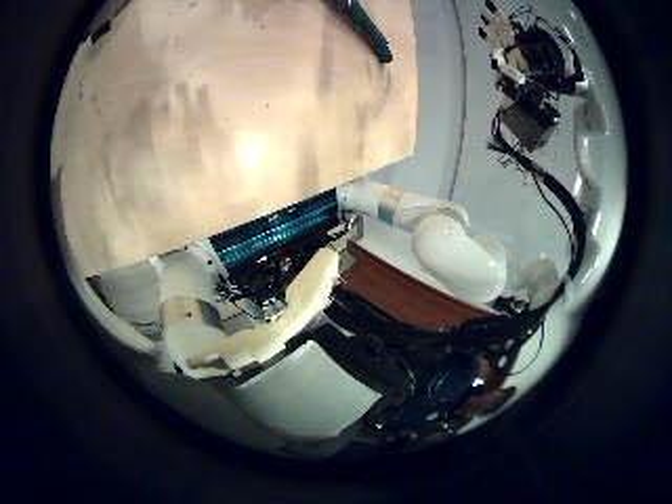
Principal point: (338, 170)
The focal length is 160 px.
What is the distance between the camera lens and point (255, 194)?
24.5cm

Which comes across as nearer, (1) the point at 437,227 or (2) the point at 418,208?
(1) the point at 437,227

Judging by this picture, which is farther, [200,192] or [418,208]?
[418,208]

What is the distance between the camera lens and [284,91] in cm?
23.8

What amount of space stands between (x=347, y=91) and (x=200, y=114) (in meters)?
0.29

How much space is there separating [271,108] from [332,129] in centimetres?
13.6

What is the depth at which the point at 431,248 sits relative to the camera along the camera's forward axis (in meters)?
0.21

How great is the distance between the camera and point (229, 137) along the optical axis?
0.20 metres

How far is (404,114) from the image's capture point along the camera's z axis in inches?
21.95

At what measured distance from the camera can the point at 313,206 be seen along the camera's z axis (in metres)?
0.40

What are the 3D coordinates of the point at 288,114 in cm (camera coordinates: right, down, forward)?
(-8.4, -9.4, 25.5)

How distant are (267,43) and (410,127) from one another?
0.60 metres

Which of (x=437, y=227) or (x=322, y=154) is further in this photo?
(x=322, y=154)

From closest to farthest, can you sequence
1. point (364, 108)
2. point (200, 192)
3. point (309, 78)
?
point (200, 192) < point (309, 78) < point (364, 108)

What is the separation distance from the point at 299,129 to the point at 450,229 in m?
0.31

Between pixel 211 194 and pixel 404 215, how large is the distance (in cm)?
36.4

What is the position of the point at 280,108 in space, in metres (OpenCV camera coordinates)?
(-0.095, -0.101, 0.241)

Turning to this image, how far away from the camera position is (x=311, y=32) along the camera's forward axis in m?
0.24

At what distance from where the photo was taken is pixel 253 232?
11.89 inches

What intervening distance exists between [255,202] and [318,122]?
18.6cm

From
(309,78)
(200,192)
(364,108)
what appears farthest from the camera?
(364,108)

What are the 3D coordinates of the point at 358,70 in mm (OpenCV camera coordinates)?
(47, -239, 340)

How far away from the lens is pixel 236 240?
0.905 feet
